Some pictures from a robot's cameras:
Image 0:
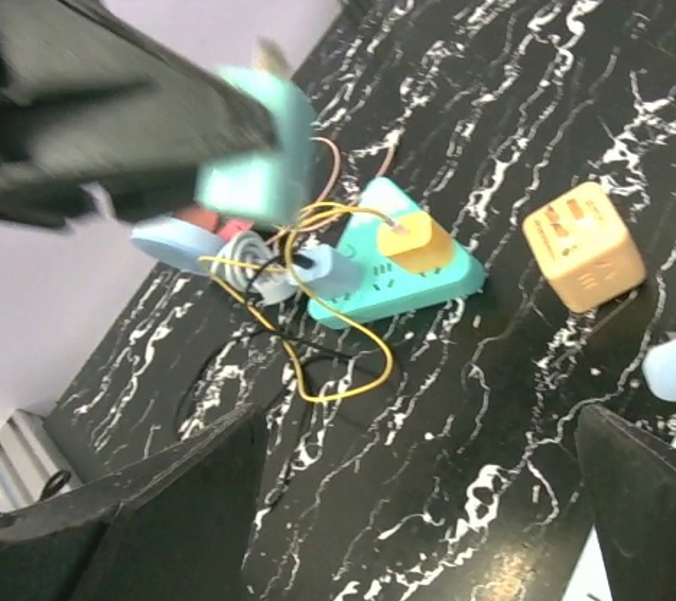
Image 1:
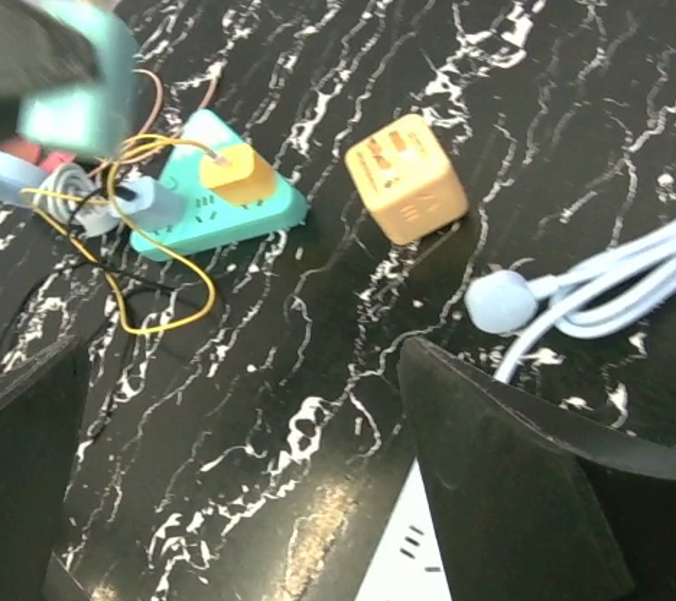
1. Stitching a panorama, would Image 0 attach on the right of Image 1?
no
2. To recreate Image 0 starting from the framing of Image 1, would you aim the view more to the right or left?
left
